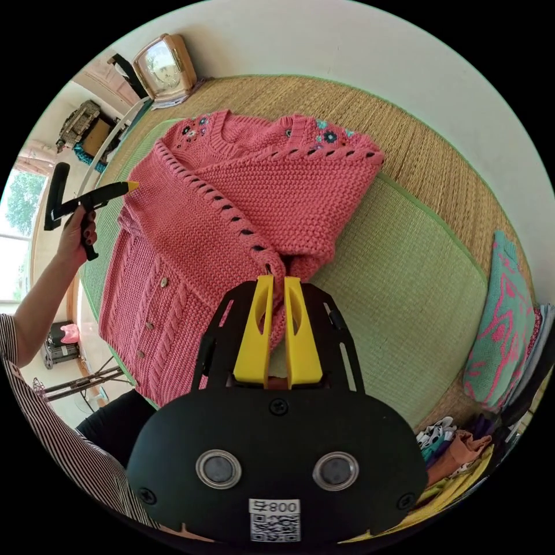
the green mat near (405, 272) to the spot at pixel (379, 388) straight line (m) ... 0.183
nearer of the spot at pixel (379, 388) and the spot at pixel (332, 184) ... spot at pixel (332, 184)
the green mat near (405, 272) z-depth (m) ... 0.192
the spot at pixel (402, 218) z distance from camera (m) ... 0.193
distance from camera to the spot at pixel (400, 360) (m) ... 0.192
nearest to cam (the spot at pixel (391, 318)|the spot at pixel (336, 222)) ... spot at pixel (336, 222)
